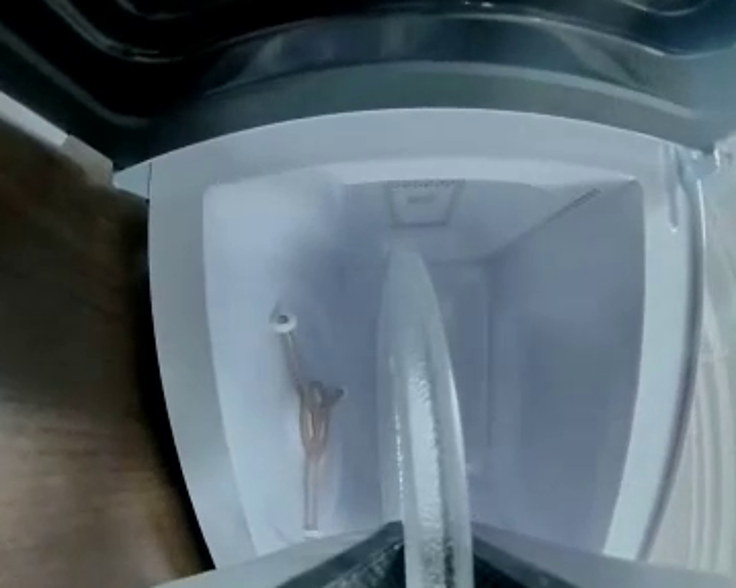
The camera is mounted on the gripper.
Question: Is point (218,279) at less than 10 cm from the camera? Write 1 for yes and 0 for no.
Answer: 0

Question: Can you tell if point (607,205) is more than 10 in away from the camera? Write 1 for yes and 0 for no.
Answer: 0

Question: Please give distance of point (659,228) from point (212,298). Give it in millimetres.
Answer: 171 mm

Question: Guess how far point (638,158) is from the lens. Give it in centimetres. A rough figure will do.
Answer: 9 cm

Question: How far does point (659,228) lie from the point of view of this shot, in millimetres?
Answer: 92 mm

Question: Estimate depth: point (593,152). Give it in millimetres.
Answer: 96 mm

